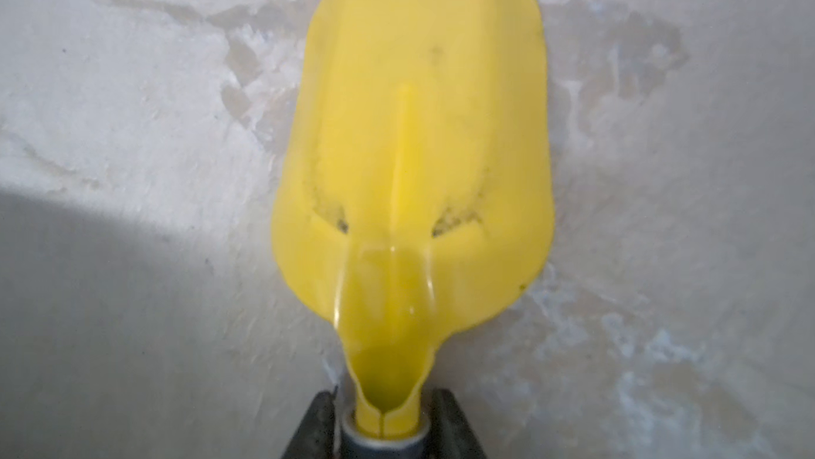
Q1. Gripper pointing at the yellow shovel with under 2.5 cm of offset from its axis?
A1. no

